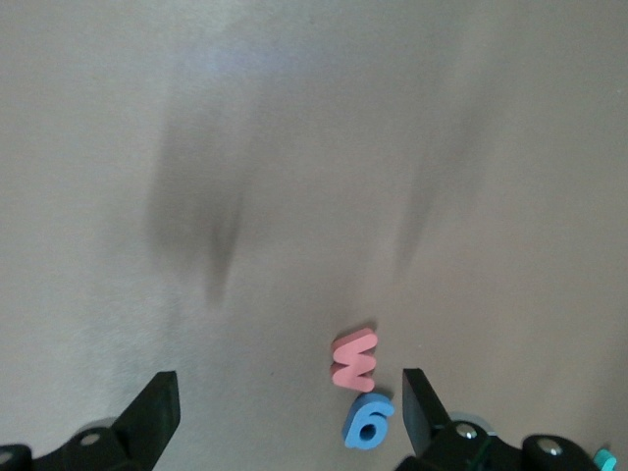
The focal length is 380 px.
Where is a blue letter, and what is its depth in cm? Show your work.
Position in the image: (369, 420)
Opposite edges: (359, 449), (378, 392)
Size in the image = √((378 - 359)² + (449 - 392)²) = 60 px
True size ≈ 3.5 cm
Depth = focal length × true size / size in the image = 380 × 3.5 / 60 = 22.2 cm
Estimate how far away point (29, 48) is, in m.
0.150
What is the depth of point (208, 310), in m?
0.190
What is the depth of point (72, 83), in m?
0.155
